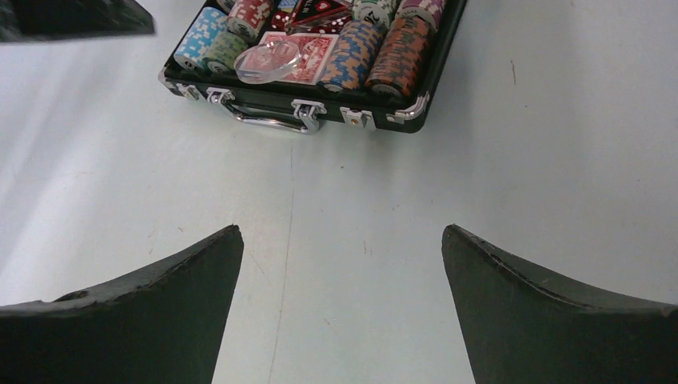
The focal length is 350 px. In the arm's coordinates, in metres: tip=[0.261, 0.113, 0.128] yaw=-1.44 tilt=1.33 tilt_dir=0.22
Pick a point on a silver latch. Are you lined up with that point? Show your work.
Silver latch: pixel (359, 119)
Going straight down, the gripper lands at: (396, 282)
Gap right in the image ~ -0.013 m
Gap up in the image ~ 0.123 m
Image right, in the arm's axes = (cos(yaw), sin(yaw)) = (cos(-1.44), sin(-1.44)) = (0.130, -0.991)
Image up, in the arm's axes = (-sin(yaw), cos(yaw)) = (0.991, 0.130)
Move = gap right * image right + gap up * image up = -0.013 * (0.130, -0.991) + 0.123 * (0.991, 0.130) = (0.120, 0.029) m
New position = tip + move = (0.261, 0.113) + (0.120, 0.029) = (0.381, 0.142) m
Length of the move = sqrt(0.120**2 + 0.029**2) = 0.123 m
Lined up (within 0.02 m)? 0.123 >= 0.02, so no
